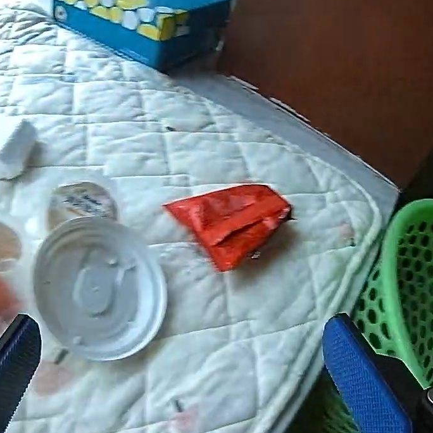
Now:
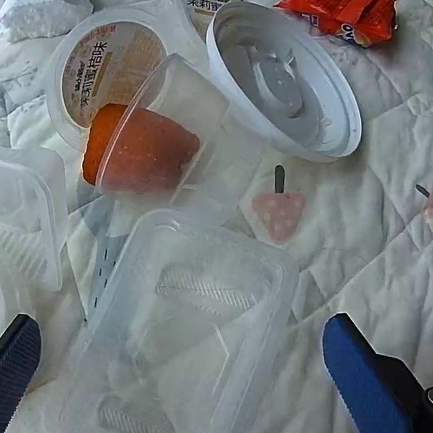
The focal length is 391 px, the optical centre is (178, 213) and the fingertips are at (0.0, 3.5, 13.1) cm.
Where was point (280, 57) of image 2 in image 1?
[119, 263]
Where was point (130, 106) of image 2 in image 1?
out of view
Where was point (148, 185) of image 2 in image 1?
out of view
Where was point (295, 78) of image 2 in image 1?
[121, 285]
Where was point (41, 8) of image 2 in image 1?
out of view
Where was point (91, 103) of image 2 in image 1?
out of view
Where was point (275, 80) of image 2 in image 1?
[91, 286]
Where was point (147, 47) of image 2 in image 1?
[11, 236]
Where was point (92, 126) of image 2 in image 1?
out of view
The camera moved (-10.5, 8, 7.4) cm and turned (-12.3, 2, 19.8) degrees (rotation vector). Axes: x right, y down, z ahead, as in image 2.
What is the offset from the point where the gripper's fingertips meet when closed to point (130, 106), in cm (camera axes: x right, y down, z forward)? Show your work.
Match in image 1: out of view, so can't triangulate
Depth by eye ~ 16.5 cm
Right of the camera ~ -2.1 cm
Down from the camera ~ -4.7 cm
From the fingertips = (right, down, depth) - fingertips = (-2.1, -4.7, 16.5) - (0.0, 3.5, 13.1) = (-2.1, -8.2, 3.4) cm
Between the fingers? no
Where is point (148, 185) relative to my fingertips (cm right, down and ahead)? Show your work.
Match in image 1: out of view, so can't triangulate
Depth by eye ~ 16.7 cm
Right of the camera = (x - centre x) * depth / focal length = (148 - 178) * 16.7 / 391 = -1.3 cm
Down from the camera = (y - centre y) * depth / focal length = (185 - 213) * 16.7 / 391 = -1.2 cm
From the fingertips = (right, down, depth) - fingertips = (-1.3, -1.2, 16.7) - (0.0, 3.5, 13.1) = (-1.3, -4.7, 3.6) cm
Between the fingers? no
